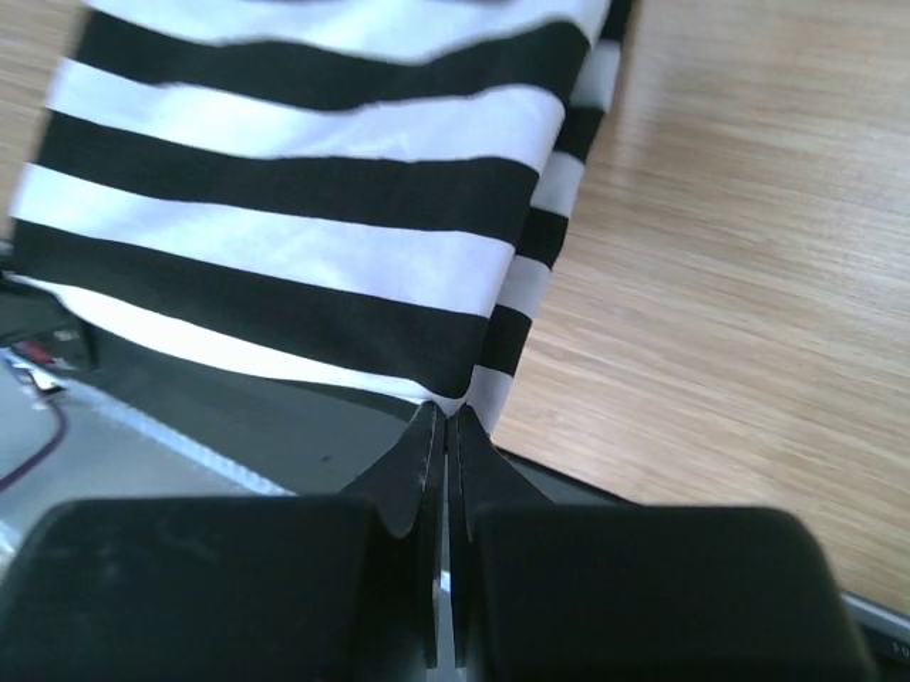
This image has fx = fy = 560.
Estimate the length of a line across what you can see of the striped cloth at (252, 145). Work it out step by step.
True span ≈ 18.6 cm
Edge pixels: (48, 99), (567, 216)
Span in pixels = √((567 - 48)² + (216 - 99)²) = 532 px
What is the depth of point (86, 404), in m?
0.465
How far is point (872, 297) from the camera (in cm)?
17.8
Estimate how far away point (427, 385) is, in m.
0.135
